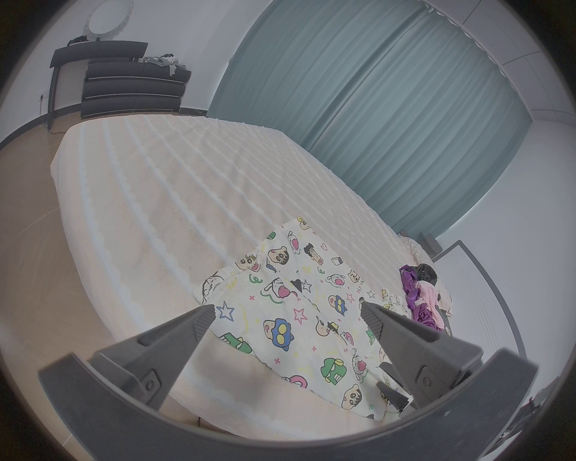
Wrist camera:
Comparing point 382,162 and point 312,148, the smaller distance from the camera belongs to point 382,162.
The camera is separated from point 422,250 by 1079 mm.
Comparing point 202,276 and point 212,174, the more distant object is point 212,174.
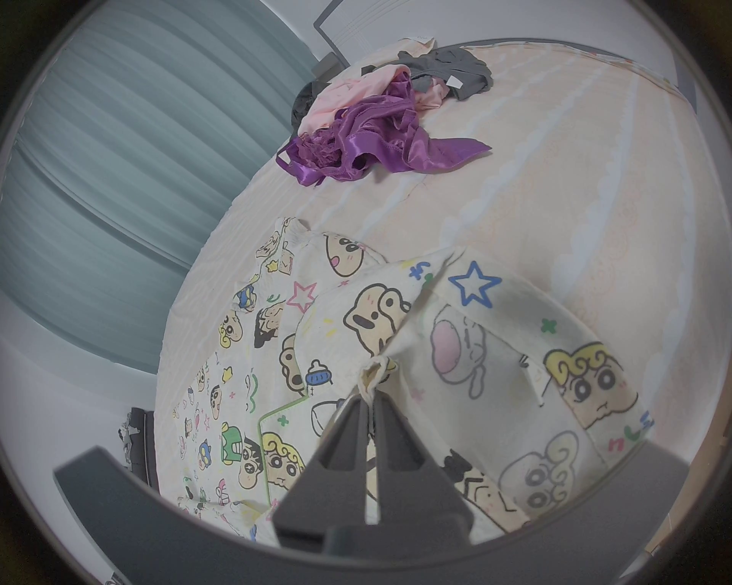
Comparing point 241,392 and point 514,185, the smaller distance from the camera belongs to point 514,185.
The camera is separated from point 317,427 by 112 mm.
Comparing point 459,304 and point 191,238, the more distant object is point 191,238.
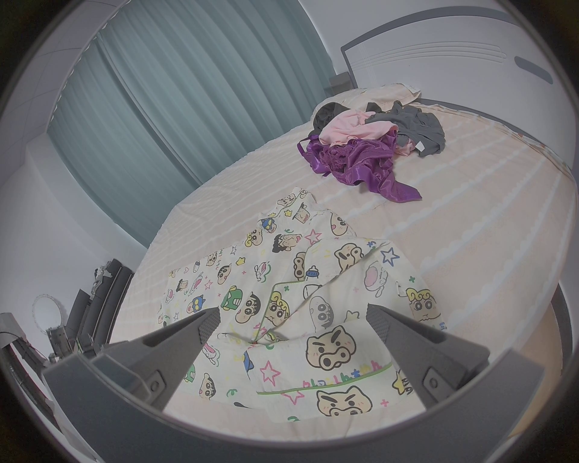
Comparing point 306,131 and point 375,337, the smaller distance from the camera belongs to point 375,337.
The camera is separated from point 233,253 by 362 mm.
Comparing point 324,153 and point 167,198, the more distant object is point 167,198.
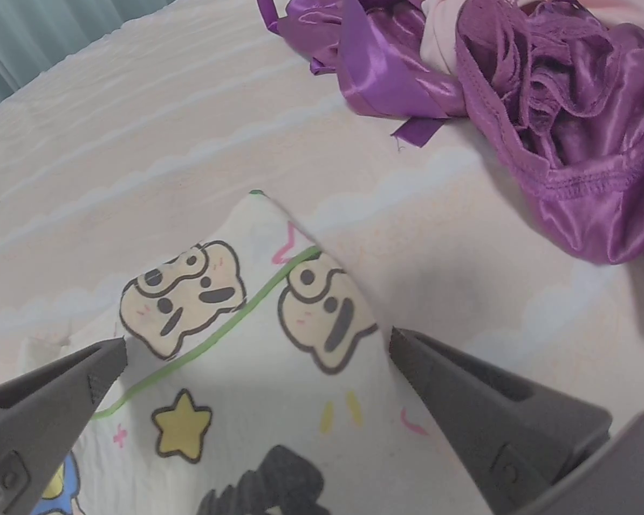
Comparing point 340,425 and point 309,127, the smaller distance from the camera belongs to point 340,425.
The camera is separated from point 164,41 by 295 mm.
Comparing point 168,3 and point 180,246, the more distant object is point 168,3.
